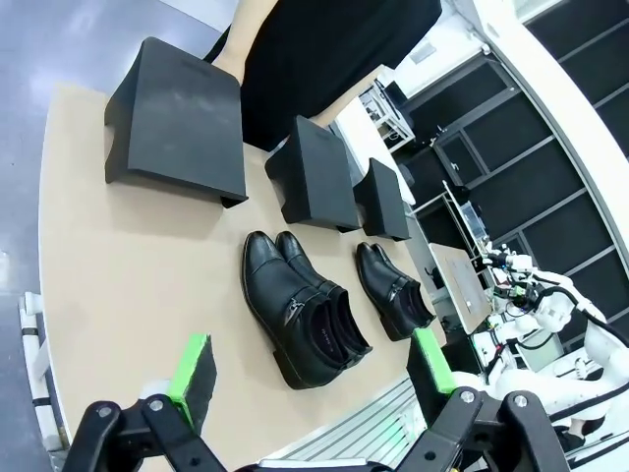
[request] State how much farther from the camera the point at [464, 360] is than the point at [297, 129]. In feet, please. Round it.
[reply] 4 feet
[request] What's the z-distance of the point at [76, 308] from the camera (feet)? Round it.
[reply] 1 foot
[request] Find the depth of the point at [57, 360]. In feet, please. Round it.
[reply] 1 foot
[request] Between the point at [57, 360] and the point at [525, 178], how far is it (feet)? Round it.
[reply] 18 feet
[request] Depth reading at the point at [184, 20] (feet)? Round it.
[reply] 9 feet
